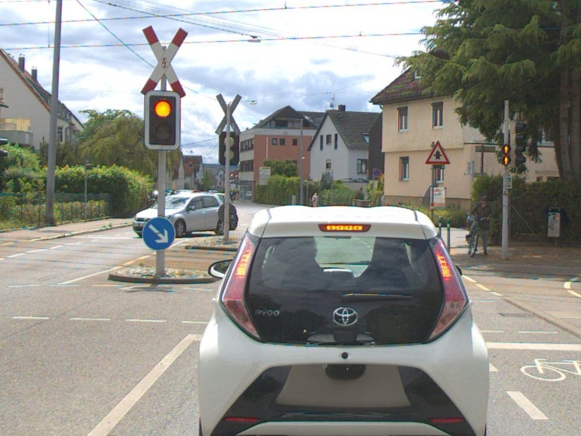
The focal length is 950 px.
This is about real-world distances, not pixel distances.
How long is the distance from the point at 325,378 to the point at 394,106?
52.6 meters

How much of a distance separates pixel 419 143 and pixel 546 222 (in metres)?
26.7

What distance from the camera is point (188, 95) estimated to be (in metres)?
17.6

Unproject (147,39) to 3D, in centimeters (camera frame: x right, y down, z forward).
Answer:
(-253, -301, 1693)

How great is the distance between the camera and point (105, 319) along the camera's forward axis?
1208 cm

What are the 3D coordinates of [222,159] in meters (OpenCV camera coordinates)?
(-2.14, -1.79, 30.24)

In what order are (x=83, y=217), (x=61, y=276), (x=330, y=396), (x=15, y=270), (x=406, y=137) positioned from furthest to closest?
(x=406, y=137) > (x=83, y=217) > (x=15, y=270) > (x=61, y=276) > (x=330, y=396)

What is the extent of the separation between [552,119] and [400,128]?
2815 cm

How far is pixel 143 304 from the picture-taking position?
13608mm

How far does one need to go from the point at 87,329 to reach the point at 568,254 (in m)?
17.6

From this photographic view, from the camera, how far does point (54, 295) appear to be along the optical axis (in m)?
14.7

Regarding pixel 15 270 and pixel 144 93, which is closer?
pixel 144 93

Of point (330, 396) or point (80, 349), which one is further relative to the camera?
point (80, 349)

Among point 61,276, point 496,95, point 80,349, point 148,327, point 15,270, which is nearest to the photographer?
point 80,349

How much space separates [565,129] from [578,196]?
1.99m

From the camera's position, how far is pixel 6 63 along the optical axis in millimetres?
80888

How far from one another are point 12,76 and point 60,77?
141 feet

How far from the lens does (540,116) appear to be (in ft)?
89.2

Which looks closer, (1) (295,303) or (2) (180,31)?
(1) (295,303)

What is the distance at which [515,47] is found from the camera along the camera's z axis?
25252 mm

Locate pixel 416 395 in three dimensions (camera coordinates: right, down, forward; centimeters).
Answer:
(65, 87, 489)

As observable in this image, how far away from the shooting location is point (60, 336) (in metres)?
10.5

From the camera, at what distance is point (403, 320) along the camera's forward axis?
501cm
